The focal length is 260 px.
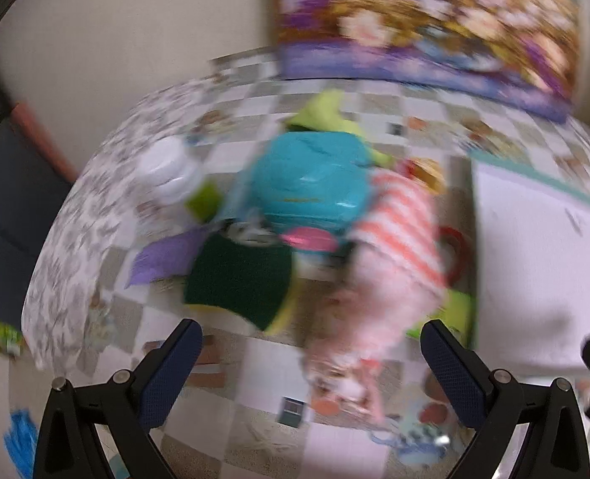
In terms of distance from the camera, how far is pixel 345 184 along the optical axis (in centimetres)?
16.6

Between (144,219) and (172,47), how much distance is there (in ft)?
1.64

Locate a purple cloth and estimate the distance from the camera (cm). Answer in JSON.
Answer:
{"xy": [163, 257], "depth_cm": 23.9}

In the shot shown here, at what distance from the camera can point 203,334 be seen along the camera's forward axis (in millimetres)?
222

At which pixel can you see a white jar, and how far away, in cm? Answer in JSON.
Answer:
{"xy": [168, 173], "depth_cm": 20.3}

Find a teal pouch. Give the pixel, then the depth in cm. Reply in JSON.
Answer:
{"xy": [306, 186], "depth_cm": 16.9}

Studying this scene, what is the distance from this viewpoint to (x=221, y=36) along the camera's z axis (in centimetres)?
43.8

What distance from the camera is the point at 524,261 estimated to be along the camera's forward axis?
185 mm

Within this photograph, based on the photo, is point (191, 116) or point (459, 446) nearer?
point (459, 446)

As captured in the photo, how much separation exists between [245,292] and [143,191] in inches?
10.69

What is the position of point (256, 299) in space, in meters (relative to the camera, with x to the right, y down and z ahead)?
(-0.031, 0.047, 0.198)

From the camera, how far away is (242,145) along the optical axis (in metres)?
0.34

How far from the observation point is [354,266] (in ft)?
0.58

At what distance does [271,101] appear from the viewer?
38.7cm

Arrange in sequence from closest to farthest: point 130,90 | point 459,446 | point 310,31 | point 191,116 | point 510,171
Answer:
point 459,446 → point 510,171 → point 310,31 → point 191,116 → point 130,90

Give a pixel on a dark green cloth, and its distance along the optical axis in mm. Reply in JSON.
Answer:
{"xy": [240, 278], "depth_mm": 210}

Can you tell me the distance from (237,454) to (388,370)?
0.495 feet

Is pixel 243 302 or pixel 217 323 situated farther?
pixel 217 323

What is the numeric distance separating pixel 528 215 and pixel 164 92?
79.9cm

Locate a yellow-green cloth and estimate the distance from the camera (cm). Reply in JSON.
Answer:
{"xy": [324, 110], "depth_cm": 22.4}

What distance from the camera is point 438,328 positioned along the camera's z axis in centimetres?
8.7

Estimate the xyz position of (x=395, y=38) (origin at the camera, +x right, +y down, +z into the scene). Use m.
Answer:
(0.159, -0.336, 0.307)
